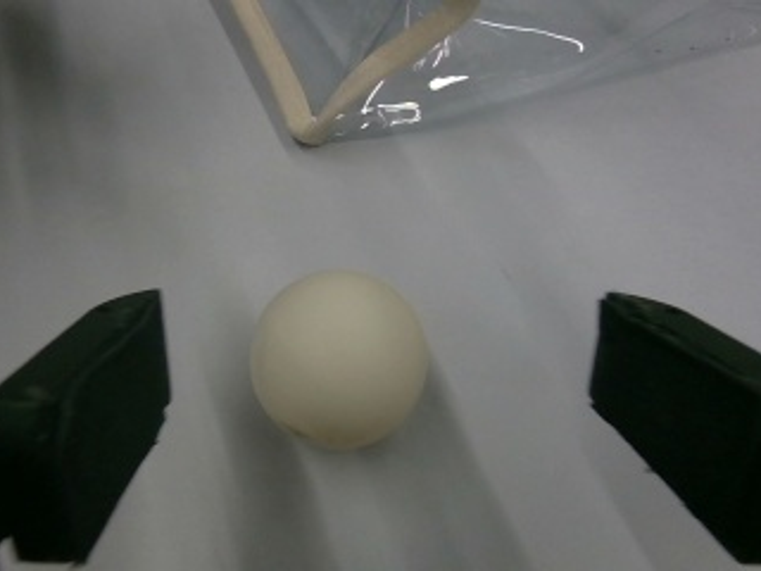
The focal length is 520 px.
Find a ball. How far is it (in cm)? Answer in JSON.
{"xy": [341, 358], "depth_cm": 10.1}
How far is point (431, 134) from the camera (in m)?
0.184
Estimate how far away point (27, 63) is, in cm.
19.9
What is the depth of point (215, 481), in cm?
12.2
